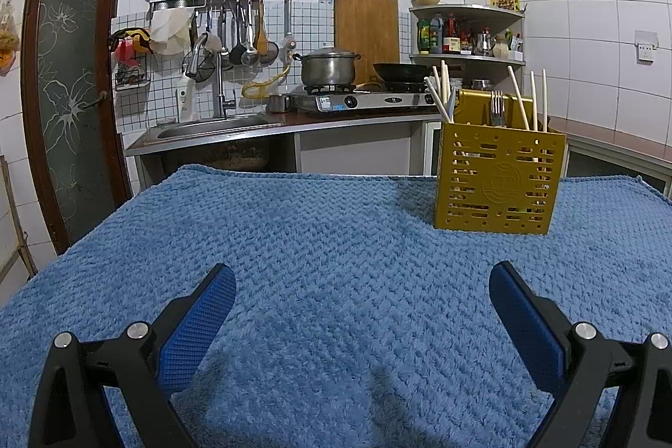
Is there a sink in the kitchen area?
Yes, there is.
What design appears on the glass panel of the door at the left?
A floral line pattern
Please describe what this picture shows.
Two gripper jaws extend over a surface covered in blue textured fabric, with a yellow utensil holder on it and a kitchen counter, sink and stove in the background.
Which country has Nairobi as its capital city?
Kenya
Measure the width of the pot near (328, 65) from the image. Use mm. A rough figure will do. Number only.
236
